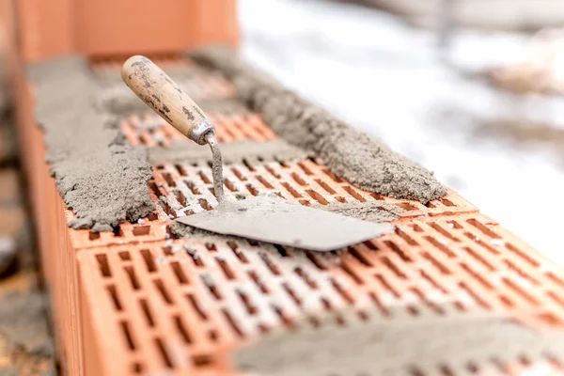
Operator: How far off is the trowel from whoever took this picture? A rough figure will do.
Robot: 92 cm
